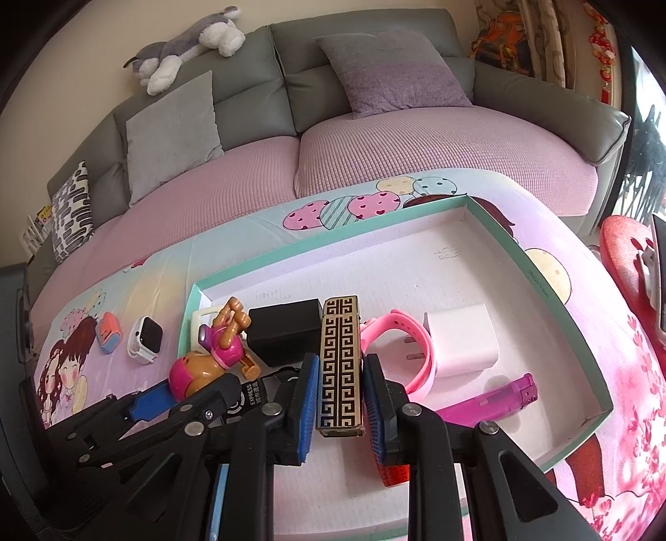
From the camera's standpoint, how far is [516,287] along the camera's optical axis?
17.5 cm

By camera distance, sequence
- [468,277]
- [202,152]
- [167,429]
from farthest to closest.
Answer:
1. [202,152]
2. [468,277]
3. [167,429]

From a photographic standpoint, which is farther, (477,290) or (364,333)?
(477,290)

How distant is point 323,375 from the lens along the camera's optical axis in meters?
0.110

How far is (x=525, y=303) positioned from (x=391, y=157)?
342 mm

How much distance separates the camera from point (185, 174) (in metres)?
0.621

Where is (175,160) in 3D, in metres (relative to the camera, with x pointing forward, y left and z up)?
(0.617, 0.520, 0.428)

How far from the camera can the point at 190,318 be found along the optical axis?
0.209 metres

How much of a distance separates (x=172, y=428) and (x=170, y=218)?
0.527m

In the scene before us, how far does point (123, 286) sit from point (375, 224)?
0.417 meters

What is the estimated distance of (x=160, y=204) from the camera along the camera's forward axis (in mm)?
531

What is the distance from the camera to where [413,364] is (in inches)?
6.45

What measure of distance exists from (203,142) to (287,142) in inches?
10.81

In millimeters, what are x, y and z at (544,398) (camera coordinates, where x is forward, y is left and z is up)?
(121, -141, -72)

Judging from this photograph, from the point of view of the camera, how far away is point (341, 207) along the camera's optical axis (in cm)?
30.2

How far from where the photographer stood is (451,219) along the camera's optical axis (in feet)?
0.755

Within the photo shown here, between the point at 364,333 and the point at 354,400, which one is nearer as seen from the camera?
the point at 354,400

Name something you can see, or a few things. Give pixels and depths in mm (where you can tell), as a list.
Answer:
- patterned lighter (339, 358): 116 mm
- black charger (287, 329): 160 mm
- pink watch band (400, 354)
